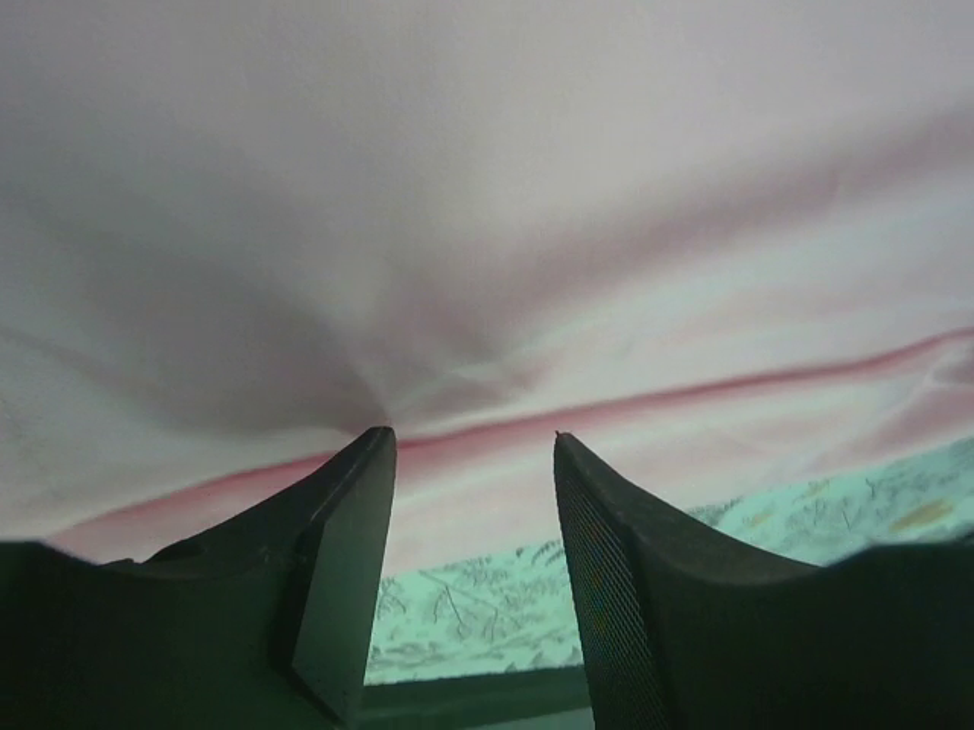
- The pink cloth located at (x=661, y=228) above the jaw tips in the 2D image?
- yes
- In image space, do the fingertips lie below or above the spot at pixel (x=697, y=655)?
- above
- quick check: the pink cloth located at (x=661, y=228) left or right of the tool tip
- right
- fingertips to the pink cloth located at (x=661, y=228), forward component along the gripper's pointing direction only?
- around 3.5 centimeters
